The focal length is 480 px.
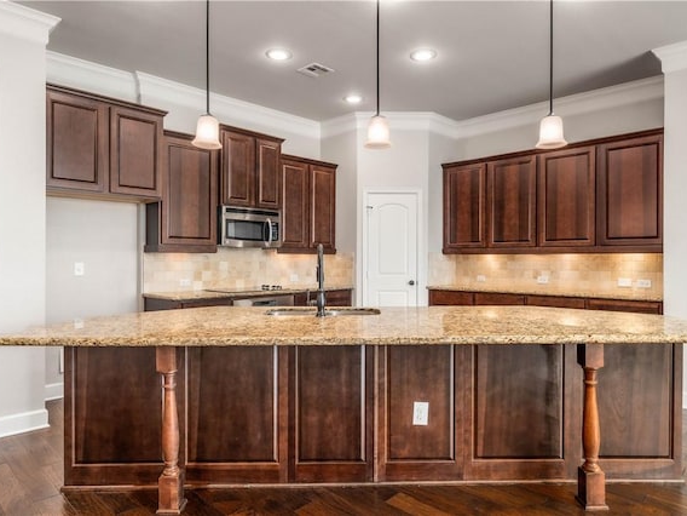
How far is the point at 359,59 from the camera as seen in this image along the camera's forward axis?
13.8ft

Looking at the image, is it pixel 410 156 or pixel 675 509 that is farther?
pixel 410 156

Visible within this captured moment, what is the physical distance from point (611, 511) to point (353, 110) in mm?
4633

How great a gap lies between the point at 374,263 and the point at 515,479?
343cm

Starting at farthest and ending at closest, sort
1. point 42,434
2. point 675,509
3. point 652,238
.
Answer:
point 652,238, point 42,434, point 675,509

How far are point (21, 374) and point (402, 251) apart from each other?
389 centimetres

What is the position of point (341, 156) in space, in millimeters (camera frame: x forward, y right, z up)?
(5943, -20, 1253)

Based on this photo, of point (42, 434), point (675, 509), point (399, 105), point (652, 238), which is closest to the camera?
point (675, 509)

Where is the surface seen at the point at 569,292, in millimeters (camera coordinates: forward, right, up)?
(4726, 2245, -343)

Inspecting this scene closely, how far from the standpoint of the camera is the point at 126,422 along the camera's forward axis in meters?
2.51

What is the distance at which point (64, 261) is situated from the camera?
4.15m

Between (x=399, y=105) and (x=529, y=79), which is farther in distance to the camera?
(x=399, y=105)

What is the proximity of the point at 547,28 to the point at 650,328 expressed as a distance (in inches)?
96.9

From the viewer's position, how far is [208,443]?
253 cm

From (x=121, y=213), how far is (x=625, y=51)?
464cm

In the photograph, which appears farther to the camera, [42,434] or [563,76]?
[563,76]

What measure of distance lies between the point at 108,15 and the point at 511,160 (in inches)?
160

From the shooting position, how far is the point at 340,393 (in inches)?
100

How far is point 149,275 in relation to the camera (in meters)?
4.58

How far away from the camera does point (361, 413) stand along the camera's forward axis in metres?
2.54

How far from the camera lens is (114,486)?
250 centimetres

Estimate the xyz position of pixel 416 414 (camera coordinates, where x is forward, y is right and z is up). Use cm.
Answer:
(255, 39, -84)

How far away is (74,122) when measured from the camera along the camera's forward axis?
3668mm
